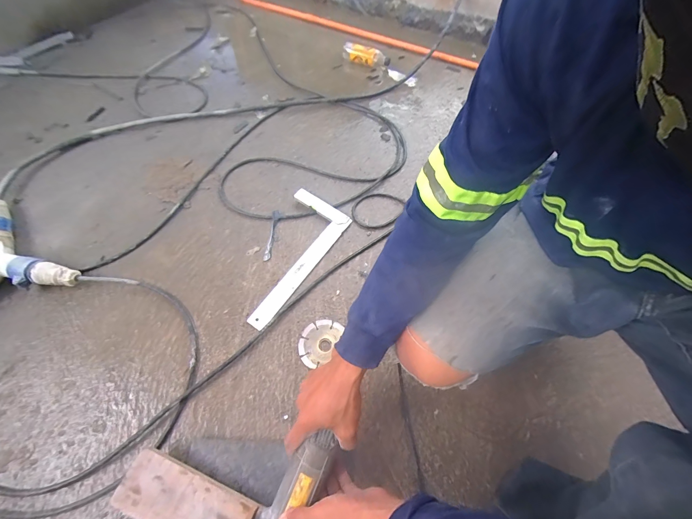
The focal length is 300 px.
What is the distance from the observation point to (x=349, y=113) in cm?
102.9

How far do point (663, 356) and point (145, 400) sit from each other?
766 mm

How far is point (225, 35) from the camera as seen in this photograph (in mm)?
1296

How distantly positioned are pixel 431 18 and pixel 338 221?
1150mm

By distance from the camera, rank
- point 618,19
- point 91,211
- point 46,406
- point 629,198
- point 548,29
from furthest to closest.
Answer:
point 91,211
point 46,406
point 629,198
point 548,29
point 618,19

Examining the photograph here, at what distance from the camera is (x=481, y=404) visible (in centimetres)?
58.6

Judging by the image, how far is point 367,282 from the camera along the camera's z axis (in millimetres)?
420

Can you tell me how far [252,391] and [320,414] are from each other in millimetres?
224

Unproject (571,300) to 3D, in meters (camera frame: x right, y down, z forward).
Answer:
(0.283, 0.052, 0.380)

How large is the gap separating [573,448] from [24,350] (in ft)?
3.517

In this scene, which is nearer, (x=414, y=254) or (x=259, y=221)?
(x=414, y=254)

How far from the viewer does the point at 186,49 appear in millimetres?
1244

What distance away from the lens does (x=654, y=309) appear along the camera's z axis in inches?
12.92

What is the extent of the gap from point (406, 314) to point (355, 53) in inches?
46.70

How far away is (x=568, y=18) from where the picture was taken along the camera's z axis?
199 mm

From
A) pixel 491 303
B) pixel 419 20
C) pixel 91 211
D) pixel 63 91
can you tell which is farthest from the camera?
pixel 419 20

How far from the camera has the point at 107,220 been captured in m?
0.777

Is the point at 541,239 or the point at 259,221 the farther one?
the point at 259,221

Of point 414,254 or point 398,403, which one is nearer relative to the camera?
point 414,254

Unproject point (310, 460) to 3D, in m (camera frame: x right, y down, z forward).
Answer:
(-0.049, 0.279, 0.420)

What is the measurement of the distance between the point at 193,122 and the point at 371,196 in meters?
0.637

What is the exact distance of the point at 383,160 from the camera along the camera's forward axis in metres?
0.926

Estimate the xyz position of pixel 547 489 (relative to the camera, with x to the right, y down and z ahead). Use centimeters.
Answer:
(25.1, 28.6, 37.7)
